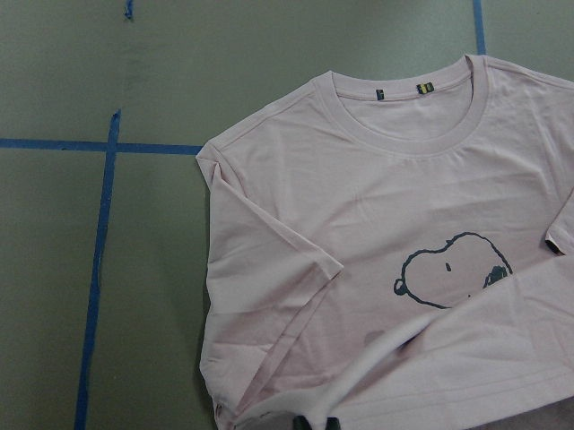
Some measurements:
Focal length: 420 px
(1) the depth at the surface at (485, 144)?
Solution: 44.6 cm
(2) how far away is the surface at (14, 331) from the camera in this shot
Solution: 38.8 cm
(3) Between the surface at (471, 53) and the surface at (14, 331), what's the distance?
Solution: 55.3 cm
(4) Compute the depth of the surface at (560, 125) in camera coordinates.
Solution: 45.6 cm
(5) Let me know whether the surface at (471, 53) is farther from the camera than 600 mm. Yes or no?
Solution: No
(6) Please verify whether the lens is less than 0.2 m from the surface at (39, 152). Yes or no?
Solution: No
